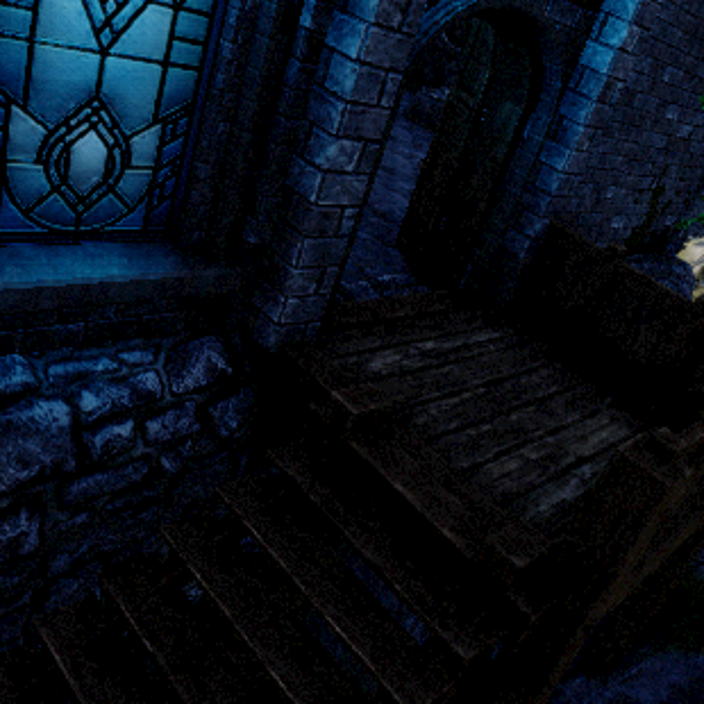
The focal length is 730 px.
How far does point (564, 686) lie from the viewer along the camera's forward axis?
778cm

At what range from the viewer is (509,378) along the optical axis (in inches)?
252

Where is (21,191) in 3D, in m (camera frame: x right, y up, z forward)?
(-1.76, 0.88, 4.26)

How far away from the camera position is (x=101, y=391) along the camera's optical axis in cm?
491

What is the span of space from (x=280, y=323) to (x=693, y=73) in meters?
6.38

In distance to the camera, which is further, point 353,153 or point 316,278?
point 316,278

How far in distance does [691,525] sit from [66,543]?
4.33m

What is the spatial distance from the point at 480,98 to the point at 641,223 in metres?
4.28

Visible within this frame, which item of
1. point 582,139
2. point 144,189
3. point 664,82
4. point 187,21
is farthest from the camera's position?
point 664,82

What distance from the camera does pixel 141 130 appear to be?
176 inches

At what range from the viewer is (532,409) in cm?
602

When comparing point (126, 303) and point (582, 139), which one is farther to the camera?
point (582, 139)

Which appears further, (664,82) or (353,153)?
(664,82)

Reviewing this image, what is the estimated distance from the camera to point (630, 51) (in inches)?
250

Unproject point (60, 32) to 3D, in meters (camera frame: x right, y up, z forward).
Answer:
(-1.44, 1.62, 3.89)

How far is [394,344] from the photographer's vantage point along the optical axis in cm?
634

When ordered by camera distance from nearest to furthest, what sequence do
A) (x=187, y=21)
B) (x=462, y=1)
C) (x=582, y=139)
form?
(x=187, y=21) < (x=462, y=1) < (x=582, y=139)

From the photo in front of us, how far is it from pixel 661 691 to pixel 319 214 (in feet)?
19.4

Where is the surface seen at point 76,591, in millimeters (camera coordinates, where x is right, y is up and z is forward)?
(-1800, -1599, 5269)

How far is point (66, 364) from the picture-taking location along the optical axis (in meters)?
4.87

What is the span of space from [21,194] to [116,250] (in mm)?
662

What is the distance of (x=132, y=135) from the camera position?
445 cm

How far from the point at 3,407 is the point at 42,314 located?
58 centimetres
